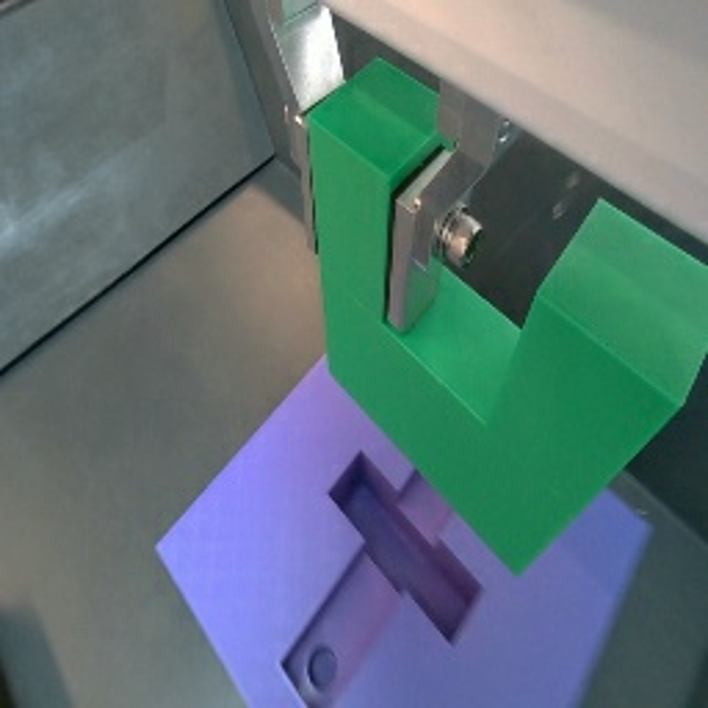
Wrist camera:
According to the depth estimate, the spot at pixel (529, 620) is 25.8 cm from the camera.
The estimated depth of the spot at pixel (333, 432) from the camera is 31.5 cm.
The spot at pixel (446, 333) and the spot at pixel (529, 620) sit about 18.6 cm from each other.
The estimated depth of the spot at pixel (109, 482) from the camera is 35.7 cm.
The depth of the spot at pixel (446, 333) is 14.5 cm.
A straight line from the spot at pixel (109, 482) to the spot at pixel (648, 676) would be 41.7 cm long.
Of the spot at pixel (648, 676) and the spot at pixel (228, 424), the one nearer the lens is the spot at pixel (648, 676).
